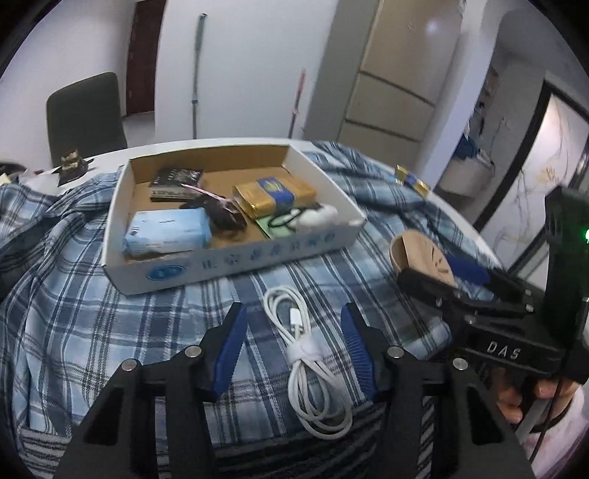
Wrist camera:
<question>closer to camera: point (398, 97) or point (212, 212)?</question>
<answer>point (212, 212)</answer>
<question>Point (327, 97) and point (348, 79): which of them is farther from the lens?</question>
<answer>point (327, 97)</answer>
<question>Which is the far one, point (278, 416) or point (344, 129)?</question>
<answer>point (344, 129)</answer>
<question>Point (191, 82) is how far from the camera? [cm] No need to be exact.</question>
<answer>96</answer>
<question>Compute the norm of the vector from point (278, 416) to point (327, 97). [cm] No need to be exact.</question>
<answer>131</answer>
